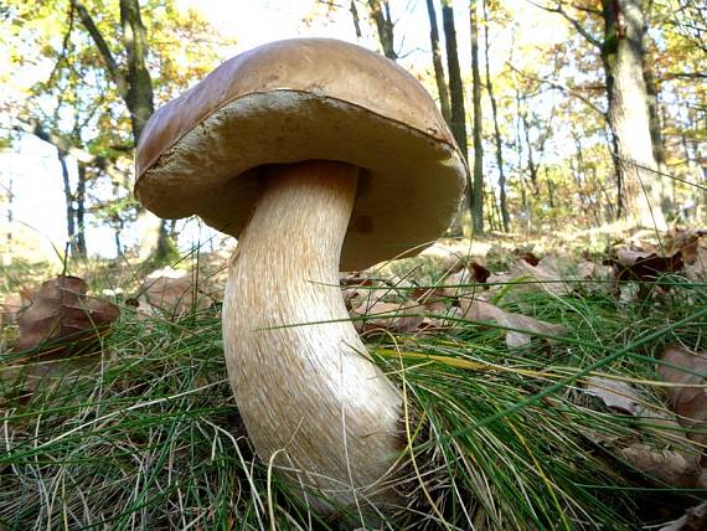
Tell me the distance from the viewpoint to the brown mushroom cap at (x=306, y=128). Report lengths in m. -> 0.205 metres
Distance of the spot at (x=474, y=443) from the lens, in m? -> 0.191 metres
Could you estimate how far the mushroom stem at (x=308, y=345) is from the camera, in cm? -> 21.4 centimetres
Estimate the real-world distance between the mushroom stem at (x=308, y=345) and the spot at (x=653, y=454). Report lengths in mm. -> 118 millimetres
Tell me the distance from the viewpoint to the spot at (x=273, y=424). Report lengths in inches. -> 8.2 inches
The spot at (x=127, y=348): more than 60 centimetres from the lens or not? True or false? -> false
